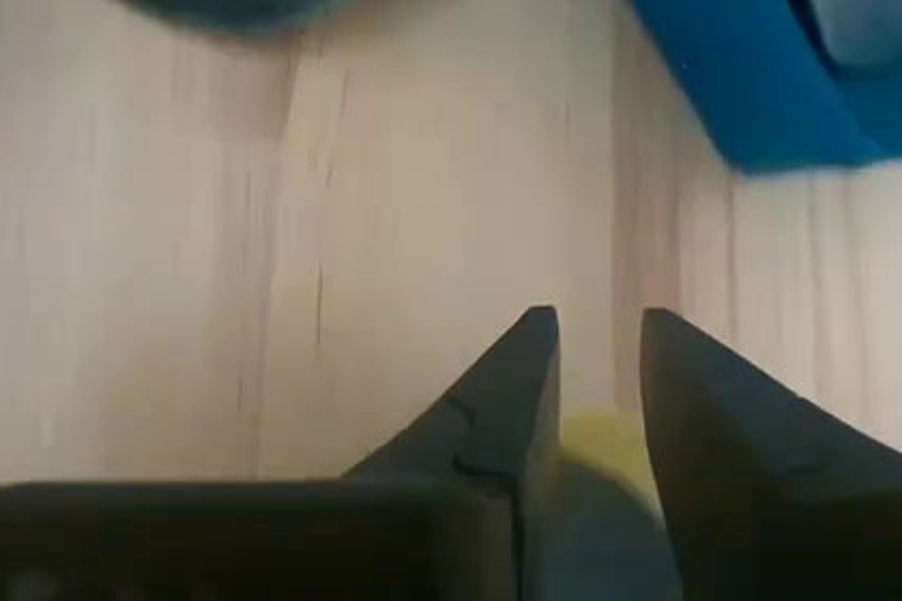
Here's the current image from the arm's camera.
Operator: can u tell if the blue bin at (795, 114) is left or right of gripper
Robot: right
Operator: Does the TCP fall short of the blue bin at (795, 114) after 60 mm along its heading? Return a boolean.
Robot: true
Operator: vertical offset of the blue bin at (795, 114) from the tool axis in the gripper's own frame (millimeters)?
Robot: 9 mm up
